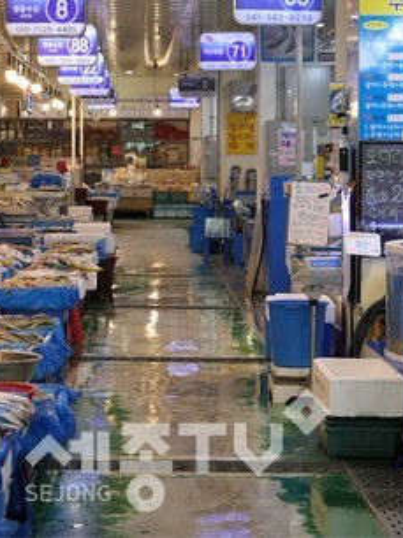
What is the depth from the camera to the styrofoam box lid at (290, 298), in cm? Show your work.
Edges: (265, 298), (308, 296)
True size parallel to the image plane ≈ 33.2 cm
Size in the image = √((308 − 265)² + (298 − 296)²) = 43 px
Focal length ≈ 1230 px
Depth = focal length × true size / size in the image = 1230 × 33.2 / 43 = 949.7 cm
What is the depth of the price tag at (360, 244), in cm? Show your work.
Edges: (343, 243), (382, 245)
True size parallel to the image plane ≈ 26.8 cm
Size in the image = √((382 − 343)² + (245 − 243)²) = 39 px
Depth = focal length × true size / size in the image = 1230 × 26.8 / 39 = 845.2 cm
